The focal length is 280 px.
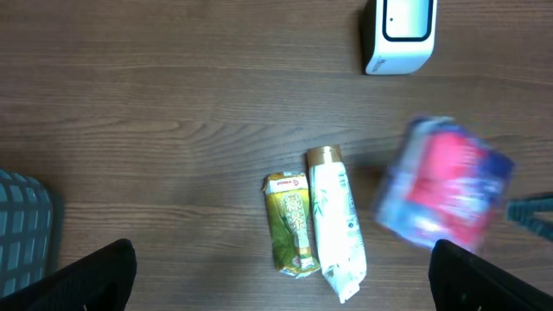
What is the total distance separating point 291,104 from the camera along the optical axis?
1.434 ft

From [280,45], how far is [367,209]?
291mm

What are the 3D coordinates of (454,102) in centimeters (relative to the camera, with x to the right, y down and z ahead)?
(29.0, -8.9, 45.8)

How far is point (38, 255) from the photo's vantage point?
0.340m

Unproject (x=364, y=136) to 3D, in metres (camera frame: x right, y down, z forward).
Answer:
(0.135, -0.032, 0.438)

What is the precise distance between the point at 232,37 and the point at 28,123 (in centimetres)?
32.4

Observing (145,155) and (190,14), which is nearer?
(145,155)

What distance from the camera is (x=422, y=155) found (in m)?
0.240

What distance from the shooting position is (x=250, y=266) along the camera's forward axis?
39.7 centimetres

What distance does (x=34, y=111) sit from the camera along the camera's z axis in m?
0.406

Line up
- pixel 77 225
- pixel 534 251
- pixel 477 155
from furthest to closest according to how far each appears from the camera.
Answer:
pixel 534 251
pixel 77 225
pixel 477 155

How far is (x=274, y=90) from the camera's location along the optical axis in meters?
0.438

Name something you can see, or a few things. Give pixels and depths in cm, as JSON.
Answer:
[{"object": "scanner", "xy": [399, 34], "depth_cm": 39.5}]

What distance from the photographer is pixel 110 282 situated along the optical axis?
0.266 feet

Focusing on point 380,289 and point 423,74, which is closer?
point 380,289

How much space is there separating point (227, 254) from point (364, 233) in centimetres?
20.1

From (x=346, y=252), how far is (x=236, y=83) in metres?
0.293

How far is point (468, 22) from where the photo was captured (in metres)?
0.483
